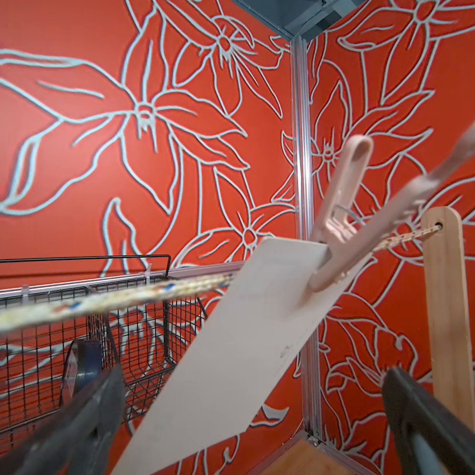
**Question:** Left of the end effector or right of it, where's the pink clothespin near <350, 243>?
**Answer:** right

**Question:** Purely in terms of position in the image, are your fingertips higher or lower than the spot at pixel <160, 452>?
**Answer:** higher

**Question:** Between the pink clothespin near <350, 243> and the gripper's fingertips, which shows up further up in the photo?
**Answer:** the pink clothespin near <350, 243>

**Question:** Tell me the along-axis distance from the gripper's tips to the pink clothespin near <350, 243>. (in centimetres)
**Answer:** 2.6

